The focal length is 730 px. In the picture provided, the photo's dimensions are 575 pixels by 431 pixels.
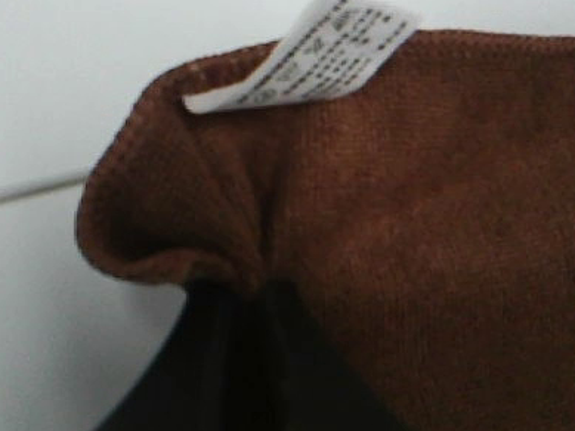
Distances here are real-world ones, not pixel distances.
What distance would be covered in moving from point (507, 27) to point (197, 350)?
0.673 feet

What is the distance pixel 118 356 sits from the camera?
0.615ft

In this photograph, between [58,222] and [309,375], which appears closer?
[309,375]

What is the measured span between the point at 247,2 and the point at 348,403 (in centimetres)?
18.3

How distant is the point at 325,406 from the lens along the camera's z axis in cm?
8.3

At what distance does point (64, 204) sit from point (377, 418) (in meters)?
0.142

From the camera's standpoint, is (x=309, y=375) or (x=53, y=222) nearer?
(x=309, y=375)

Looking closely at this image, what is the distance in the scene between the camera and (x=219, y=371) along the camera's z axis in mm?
91

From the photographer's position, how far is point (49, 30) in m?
0.221

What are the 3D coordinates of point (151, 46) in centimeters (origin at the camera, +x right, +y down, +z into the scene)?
(-4.3, -5.4, 22.6)

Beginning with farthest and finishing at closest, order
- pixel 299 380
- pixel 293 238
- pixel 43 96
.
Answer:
pixel 43 96, pixel 293 238, pixel 299 380

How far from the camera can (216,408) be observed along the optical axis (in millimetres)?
83

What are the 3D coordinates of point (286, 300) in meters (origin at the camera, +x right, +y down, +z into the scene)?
(0.000, 0.013, 0.111)

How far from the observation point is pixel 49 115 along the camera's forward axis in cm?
21.0

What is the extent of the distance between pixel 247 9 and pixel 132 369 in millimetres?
123

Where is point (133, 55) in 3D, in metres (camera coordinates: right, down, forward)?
(-0.048, -0.050, 0.223)

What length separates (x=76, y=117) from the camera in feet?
0.694

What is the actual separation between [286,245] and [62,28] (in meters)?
0.108

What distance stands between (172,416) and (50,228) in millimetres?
131

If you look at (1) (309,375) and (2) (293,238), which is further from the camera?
(2) (293,238)

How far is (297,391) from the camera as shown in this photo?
8.6 cm

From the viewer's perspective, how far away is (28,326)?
0.614 ft

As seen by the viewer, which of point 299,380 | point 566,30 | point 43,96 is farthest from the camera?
point 566,30
